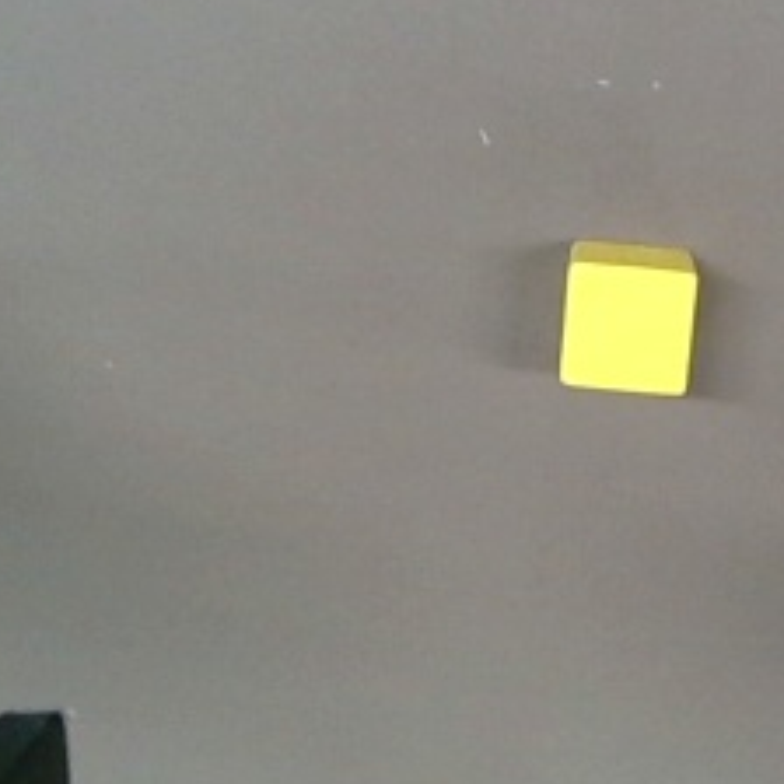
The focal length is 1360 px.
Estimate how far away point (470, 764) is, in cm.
62.0
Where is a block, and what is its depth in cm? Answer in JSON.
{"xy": [635, 295], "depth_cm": 52.6}
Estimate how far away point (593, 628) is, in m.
0.603
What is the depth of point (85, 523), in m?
0.608
